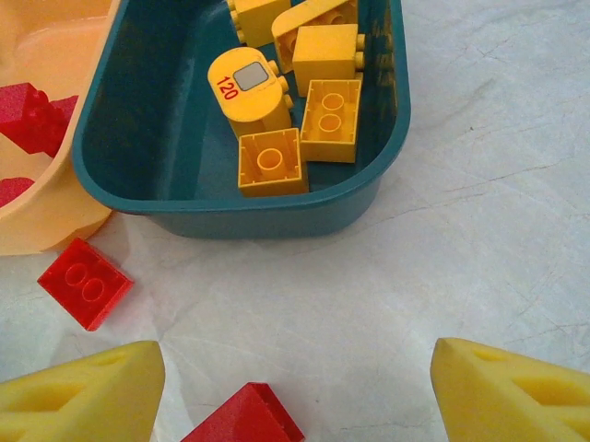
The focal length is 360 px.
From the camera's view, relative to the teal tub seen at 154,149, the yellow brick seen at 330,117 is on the right.
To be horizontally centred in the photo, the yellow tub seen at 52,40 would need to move right.
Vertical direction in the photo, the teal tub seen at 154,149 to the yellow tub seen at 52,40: up.
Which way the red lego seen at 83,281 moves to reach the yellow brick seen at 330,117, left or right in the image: right.
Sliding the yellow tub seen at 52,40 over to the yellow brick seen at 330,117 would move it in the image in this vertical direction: down.
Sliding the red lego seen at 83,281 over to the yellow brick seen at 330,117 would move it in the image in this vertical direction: up.
